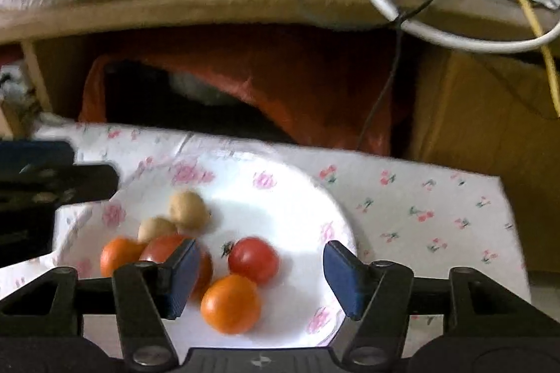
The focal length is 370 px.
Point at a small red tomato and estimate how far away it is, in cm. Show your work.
Pixel: (253, 260)
Edge pixels: (231, 248), (278, 270)
Apparent size = sqrt((278 - 231)^2 + (270 - 248)^2) = 52 px
Real size ≈ 3.0 cm
Depth = focal length * real size / apparent size = 370 * 3.0 / 52 = 21.3 cm
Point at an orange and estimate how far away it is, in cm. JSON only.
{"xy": [230, 303], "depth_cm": 18.0}
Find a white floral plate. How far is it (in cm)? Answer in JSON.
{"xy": [253, 194], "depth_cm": 25.9}
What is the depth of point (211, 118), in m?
0.413
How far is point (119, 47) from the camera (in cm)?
39.2
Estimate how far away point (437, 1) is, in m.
0.237
